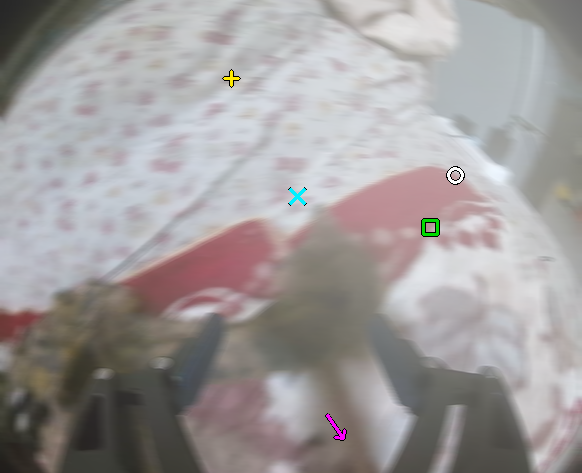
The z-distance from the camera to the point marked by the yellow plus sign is twenty-eight centimetres.
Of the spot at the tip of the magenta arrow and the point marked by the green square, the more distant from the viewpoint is the point marked by the green square.
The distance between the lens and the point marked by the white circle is twenty-four centimetres.
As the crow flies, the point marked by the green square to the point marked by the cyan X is nineteen centimetres.
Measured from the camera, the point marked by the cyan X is thirty-three centimetres away.
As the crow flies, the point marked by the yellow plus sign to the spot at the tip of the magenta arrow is fifty centimetres.
